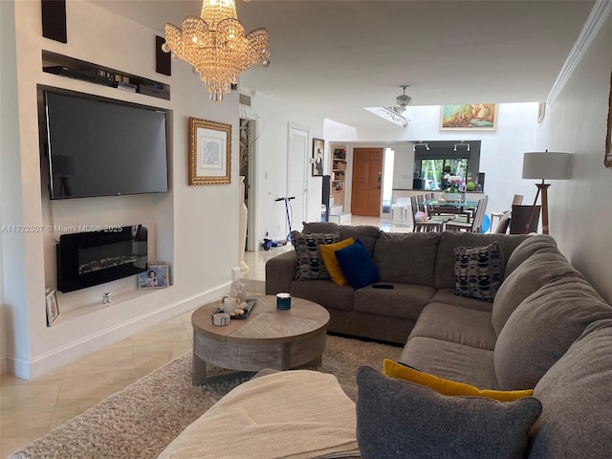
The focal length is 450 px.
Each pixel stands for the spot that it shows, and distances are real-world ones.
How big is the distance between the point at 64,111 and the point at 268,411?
2468mm

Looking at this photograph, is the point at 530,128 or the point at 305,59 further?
the point at 530,128

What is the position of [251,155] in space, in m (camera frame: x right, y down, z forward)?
(-0.82, -1.12, 6.76)

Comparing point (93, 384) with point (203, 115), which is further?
point (203, 115)

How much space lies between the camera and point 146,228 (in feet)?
13.1

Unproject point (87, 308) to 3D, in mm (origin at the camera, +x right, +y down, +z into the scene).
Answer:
(-1682, 607, 3430)

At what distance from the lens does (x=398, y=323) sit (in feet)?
11.5

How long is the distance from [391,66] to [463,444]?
4.37 metres

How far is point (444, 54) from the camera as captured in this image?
430 centimetres

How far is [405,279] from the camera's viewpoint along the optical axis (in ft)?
12.7

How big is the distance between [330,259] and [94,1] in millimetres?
2601

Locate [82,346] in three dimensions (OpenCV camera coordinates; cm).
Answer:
(-164, 86, 326)

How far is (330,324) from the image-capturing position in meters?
3.76

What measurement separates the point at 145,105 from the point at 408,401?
3.32 meters

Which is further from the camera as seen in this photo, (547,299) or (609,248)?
(609,248)

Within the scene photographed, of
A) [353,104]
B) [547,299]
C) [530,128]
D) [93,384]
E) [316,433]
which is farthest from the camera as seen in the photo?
[530,128]

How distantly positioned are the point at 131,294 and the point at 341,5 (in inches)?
112

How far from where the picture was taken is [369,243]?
13.4 ft

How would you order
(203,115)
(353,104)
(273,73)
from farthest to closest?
1. (353,104)
2. (273,73)
3. (203,115)

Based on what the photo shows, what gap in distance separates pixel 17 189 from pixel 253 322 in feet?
5.57

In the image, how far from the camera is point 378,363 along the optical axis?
10.5 ft

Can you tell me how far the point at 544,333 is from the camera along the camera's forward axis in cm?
170

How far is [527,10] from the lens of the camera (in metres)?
3.14
